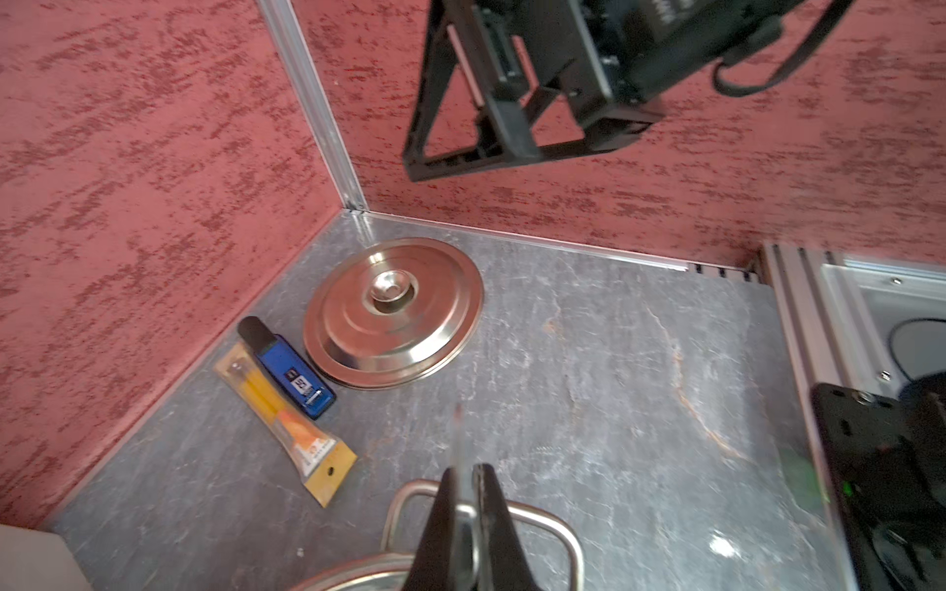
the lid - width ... 263 mm
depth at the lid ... 449 mm
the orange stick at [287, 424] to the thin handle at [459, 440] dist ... 195 mm
